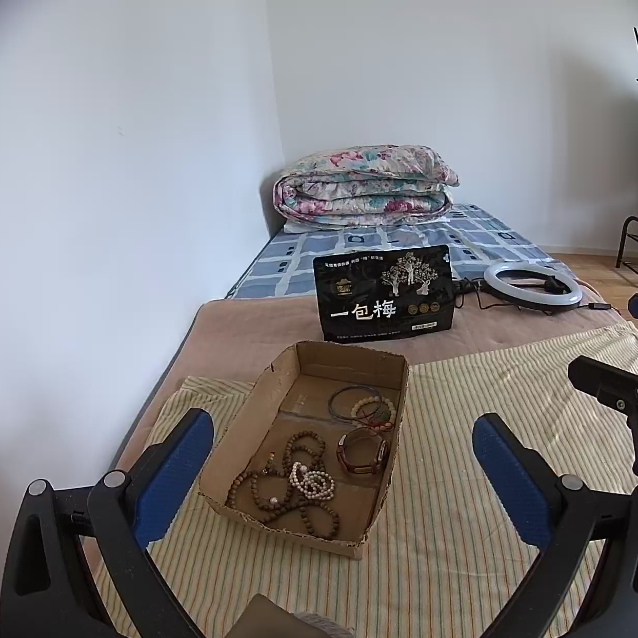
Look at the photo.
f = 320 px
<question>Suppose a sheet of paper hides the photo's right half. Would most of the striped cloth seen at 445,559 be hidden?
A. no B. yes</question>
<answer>B</answer>
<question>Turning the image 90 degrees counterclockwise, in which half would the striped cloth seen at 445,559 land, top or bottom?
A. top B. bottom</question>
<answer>A</answer>
